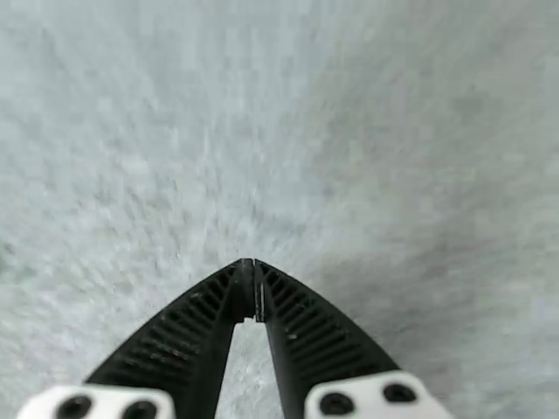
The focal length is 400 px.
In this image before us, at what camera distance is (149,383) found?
0.264 ft

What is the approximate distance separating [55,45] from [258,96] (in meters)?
0.091

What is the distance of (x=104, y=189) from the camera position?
19.3cm

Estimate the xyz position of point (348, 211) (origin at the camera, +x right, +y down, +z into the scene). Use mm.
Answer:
(39, 3, 194)

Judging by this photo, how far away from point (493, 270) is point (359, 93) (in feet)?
0.370

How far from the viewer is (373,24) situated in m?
0.170

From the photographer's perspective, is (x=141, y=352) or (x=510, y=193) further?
(x=510, y=193)

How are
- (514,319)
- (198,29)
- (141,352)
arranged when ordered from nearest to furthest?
(141,352) < (198,29) < (514,319)

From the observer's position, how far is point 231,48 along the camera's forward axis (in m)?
0.174

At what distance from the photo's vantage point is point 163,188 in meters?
0.193

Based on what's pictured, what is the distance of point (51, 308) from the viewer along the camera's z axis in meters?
0.209

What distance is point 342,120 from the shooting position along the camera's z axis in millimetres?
182

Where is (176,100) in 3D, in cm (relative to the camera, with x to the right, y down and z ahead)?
(-4.2, -4.7, 18.1)

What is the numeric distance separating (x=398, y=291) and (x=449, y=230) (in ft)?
0.132

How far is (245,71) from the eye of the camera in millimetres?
177

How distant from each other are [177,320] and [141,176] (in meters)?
0.108

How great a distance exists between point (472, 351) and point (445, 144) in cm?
11.5

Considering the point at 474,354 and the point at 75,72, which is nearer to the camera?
the point at 75,72

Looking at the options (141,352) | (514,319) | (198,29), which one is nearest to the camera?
(141,352)

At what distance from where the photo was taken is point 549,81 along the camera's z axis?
0.175 m

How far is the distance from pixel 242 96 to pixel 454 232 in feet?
0.401

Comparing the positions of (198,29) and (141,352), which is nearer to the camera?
(141,352)

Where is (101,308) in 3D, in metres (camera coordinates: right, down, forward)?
(-0.088, 0.054, 0.210)
